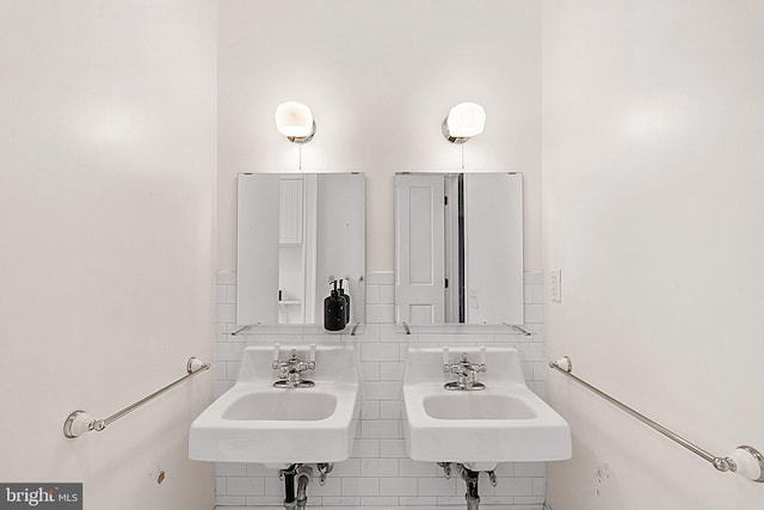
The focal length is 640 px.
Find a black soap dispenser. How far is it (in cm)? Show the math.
Pixel: (334, 311)
Opposite edges: (334, 280), (334, 330)
Size in the image = 330 - 280 = 50 px
Real size: about 18.1 cm
Depth = focal length * real size / size in the image = 640 * 18.1 / 50 = 231.7 cm
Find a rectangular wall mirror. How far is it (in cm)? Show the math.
Pixel: (299, 245)
Opposite edges: (276, 324), (320, 173)
Size in the image = sqrt((320 - 276)^2 + (324 - 173)^2) = 157 px
Real size: about 58.1 cm
Depth = focal length * real size / size in the image = 640 * 58.1 / 157 = 236.8 cm
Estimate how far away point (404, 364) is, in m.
2.379
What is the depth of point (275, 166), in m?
2.391
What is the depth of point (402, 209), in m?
2.372
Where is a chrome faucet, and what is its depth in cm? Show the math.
Pixel: (464, 372)
Opposite edges: (443, 370), (486, 370)
Size in the image = 486 - 443 = 43 px
Real size: about 15.4 cm
Depth = focal length * real size / size in the image = 640 * 15.4 / 43 = 229.2 cm
